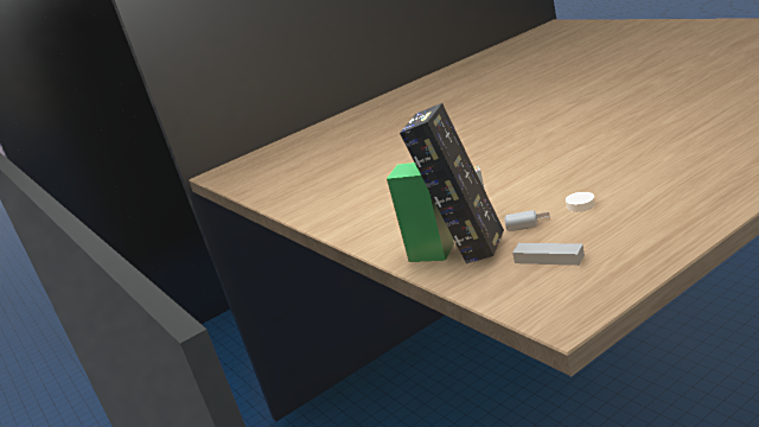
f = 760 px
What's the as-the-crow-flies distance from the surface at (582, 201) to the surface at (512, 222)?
0.103m
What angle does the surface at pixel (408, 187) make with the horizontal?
90°
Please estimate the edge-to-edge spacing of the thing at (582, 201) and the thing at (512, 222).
0.034m
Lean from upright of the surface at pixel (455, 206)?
0°
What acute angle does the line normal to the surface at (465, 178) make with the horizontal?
14°
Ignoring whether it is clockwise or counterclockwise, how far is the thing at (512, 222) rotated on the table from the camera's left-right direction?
7°
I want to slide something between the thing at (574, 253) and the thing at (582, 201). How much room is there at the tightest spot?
0.114m
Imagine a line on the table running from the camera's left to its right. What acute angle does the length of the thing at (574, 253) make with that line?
28°
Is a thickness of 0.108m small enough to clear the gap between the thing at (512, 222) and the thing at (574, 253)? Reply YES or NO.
NO
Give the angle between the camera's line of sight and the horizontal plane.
23°
